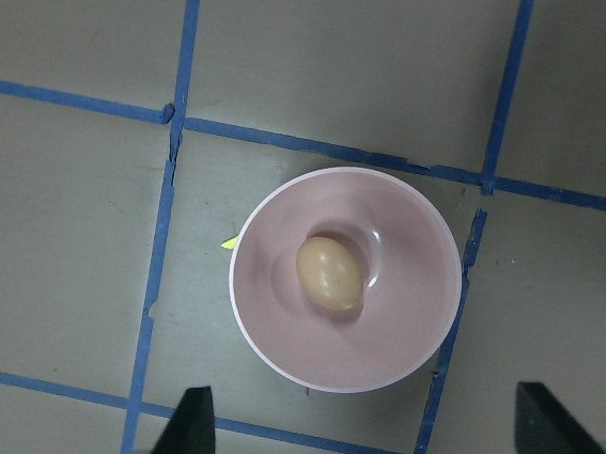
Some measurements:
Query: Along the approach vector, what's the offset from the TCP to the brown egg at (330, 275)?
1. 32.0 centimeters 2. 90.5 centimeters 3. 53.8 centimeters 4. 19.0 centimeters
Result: 4.
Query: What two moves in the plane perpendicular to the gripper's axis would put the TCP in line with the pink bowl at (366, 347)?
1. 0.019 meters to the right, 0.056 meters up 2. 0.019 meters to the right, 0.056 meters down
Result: 2.
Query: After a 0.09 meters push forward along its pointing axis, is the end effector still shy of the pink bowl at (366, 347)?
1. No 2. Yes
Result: 2.
